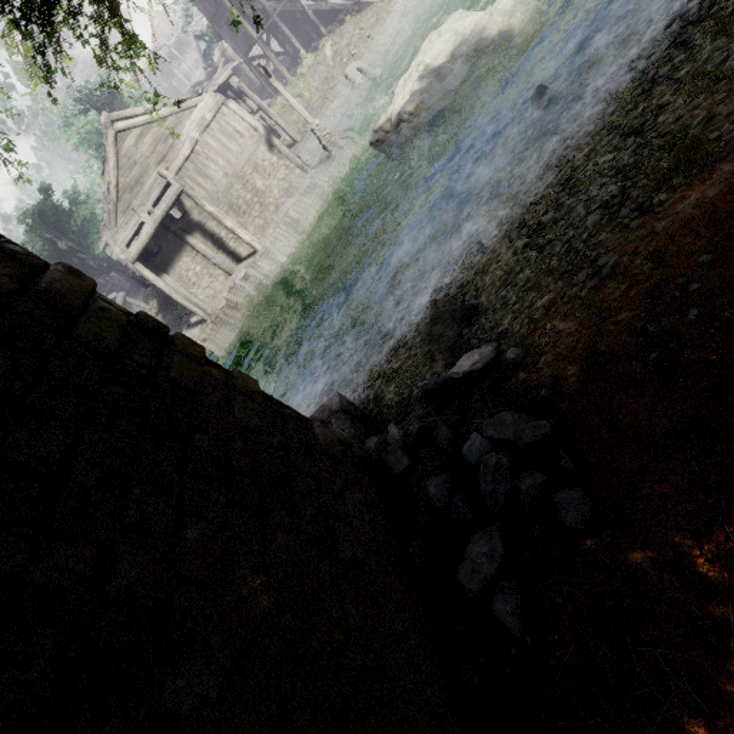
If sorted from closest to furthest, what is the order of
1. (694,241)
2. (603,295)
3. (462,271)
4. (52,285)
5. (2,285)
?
(2,285) < (52,285) < (694,241) < (603,295) < (462,271)

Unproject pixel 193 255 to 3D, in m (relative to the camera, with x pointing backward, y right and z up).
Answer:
(-25.87, -9.69, 6.14)

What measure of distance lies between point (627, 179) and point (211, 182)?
2271 centimetres

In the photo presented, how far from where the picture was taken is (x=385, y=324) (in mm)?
12691

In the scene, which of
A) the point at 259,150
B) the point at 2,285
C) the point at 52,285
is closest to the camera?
the point at 2,285

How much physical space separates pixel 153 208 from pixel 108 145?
324 centimetres

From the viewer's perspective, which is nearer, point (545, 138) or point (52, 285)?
point (52, 285)

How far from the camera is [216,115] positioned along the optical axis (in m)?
24.1

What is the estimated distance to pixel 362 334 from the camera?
13.7 meters

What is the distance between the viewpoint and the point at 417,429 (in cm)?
655

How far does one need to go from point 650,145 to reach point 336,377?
882 centimetres

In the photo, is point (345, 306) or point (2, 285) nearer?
point (2, 285)

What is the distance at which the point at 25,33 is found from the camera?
3699 millimetres

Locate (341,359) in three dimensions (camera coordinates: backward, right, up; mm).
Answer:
(-13712, -783, 175)

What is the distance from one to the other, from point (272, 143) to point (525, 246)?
21.0m

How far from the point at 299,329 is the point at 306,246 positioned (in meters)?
6.23

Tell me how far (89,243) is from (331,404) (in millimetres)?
43478

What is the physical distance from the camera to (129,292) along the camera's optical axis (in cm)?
5632

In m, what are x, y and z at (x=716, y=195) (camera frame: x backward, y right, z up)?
(-5.52, 4.05, 1.97)

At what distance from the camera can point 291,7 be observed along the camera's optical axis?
3217cm

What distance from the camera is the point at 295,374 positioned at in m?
16.6

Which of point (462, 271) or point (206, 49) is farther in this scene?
point (206, 49)

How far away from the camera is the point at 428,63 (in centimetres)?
1815
